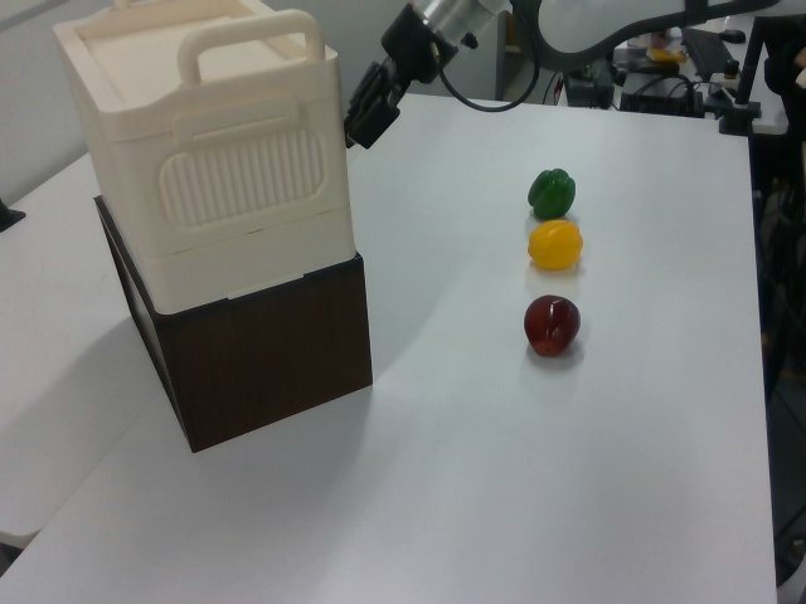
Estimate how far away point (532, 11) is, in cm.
72.0
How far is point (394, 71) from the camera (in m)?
0.846
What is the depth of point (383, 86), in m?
0.852
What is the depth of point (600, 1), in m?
0.705
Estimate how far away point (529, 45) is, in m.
0.741
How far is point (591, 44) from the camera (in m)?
0.723
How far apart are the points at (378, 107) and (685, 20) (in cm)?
31.7
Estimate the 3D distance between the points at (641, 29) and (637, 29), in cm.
0.4
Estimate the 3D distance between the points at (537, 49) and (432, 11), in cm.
13.2
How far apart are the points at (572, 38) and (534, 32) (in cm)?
3.6
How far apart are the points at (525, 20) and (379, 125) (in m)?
0.204
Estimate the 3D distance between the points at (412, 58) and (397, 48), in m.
0.020
